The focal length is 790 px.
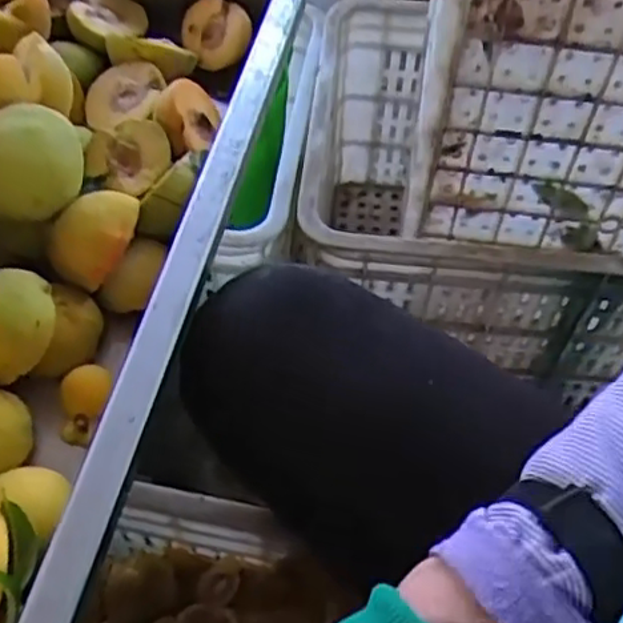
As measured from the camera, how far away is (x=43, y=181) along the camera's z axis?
422 mm

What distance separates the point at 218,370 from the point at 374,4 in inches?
17.43

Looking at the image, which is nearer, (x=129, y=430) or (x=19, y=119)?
(x=129, y=430)

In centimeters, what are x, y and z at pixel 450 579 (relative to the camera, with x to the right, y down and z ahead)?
(5.3, 10.3, 30.4)

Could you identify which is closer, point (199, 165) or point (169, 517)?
point (199, 165)

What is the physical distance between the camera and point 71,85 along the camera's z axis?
1.626 feet

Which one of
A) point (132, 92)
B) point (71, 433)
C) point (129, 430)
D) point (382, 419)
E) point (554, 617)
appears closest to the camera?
point (554, 617)

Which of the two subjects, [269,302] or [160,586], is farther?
[160,586]

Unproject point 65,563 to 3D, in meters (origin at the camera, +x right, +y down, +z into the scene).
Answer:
(-0.103, 0.106, 0.328)

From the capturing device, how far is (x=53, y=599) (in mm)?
319

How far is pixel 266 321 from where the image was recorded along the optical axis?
0.430m

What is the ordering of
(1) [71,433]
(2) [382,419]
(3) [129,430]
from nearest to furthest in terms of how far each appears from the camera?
(3) [129,430] → (1) [71,433] → (2) [382,419]

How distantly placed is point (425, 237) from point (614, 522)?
41.7 centimetres

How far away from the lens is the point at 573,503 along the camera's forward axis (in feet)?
0.996

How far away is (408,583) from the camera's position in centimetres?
31.3

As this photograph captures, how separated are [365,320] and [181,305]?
0.332 ft

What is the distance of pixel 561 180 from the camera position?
24.45 inches

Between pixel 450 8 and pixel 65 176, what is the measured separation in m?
0.262

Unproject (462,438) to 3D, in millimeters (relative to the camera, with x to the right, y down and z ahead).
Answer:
(86, 72, 450)

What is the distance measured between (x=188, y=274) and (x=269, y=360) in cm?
7.2

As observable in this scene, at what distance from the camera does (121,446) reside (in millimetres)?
362

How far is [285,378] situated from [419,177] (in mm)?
262

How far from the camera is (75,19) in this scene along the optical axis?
55.0 centimetres
